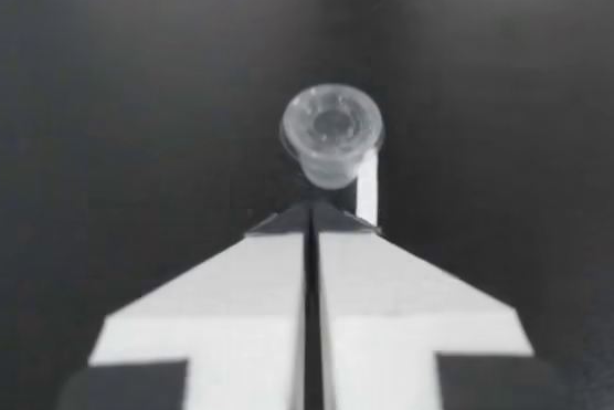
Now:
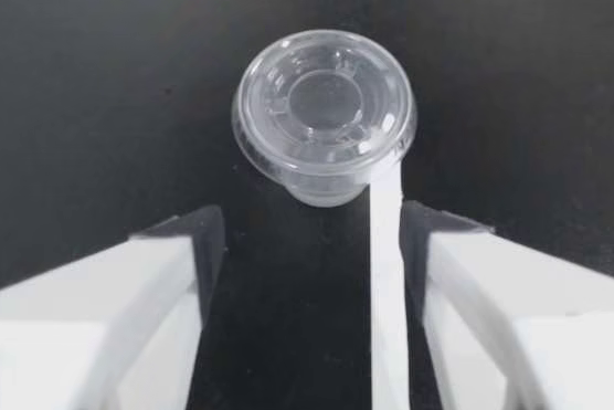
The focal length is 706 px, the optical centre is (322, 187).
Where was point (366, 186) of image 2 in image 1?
[355, 175]
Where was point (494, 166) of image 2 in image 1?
[430, 167]
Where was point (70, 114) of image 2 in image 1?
[181, 133]
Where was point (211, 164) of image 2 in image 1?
[265, 162]
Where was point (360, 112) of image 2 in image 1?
[351, 129]
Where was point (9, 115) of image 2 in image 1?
[145, 133]
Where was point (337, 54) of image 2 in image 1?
[340, 99]
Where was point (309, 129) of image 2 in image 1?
[324, 136]
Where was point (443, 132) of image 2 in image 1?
[401, 148]
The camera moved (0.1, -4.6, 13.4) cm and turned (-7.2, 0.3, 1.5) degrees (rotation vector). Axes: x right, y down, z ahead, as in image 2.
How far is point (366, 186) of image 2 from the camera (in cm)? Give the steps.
Match in image 1: (355, 175)
Lens distortion: small
With the camera's turn undone = (355, 175) rotated by (7.2, -0.3, -1.5) degrees = (350, 85)
Shift in y = 85 − 186 = -101 px
Pixels from centre = 85 − 187 = -102 px
Depth = (focal length × move down − pixels from centre × move ahead) / shift = (706 × (-4.6) − (-102) × 13.4) / (-101) = (-3247.6 − (-1366.8)) / (-101) = -1880.8 / (-101) = 18.6 cm
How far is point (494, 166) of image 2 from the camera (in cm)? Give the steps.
Match in image 1: (430, 167)
Lens distortion: small
With the camera's turn undone = (430, 167) rotated by (7.2, -0.3, -1.5) degrees = (426, 75)
Shift in y = 75 − 166 = -91 px
Pixels from centre = 75 − 187 = -112 px
Depth = (focal length × move down − pixels from centre × move ahead) / shift = (706 × (-4.6) − (-112) × 13.4) / (-91) = (-3247.6 − (-1500.8)) / (-91) = -1746.8 / (-91) = 19.2 cm
